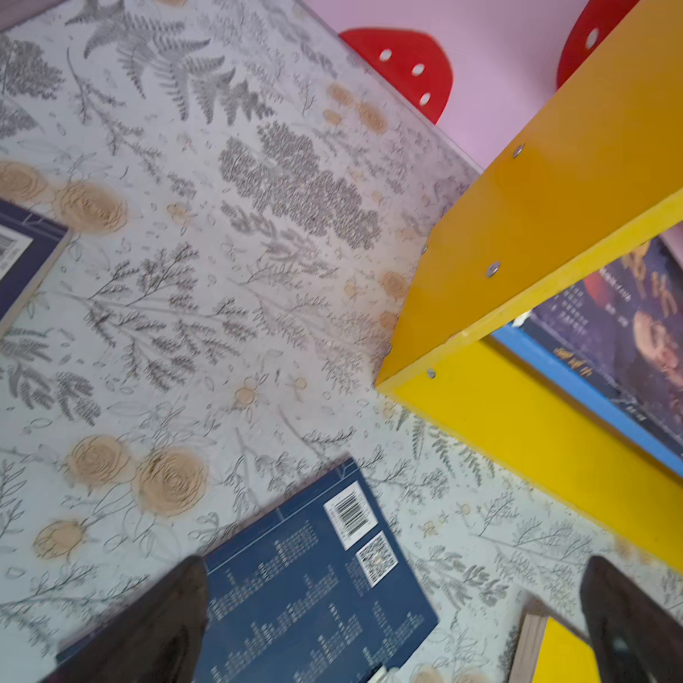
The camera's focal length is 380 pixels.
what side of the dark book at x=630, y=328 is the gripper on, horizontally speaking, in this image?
Left

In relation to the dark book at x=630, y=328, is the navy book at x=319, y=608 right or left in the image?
Left

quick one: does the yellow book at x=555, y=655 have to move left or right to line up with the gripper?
Left

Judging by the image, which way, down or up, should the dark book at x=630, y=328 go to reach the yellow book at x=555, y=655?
Down

